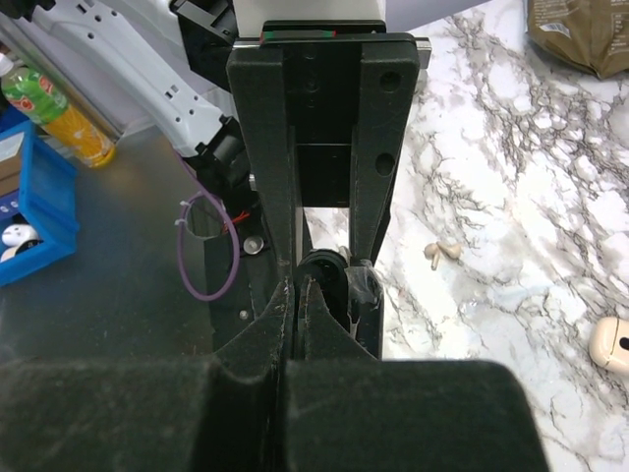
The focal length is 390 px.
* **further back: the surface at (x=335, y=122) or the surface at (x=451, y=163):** The surface at (x=451, y=163)
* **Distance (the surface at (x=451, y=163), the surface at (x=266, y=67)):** 454 mm
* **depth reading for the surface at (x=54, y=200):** 637 mm
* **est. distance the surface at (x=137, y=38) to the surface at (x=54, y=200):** 374 mm
